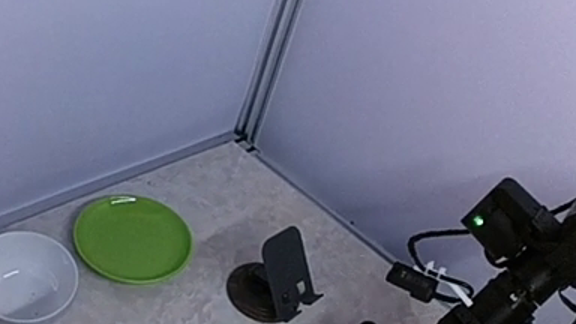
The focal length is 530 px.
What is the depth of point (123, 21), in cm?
62.1
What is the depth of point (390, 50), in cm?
75.6
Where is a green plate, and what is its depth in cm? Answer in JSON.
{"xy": [134, 239], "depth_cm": 65.8}
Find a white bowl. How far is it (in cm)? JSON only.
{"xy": [20, 273], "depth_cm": 53.2}
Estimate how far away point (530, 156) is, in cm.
66.1
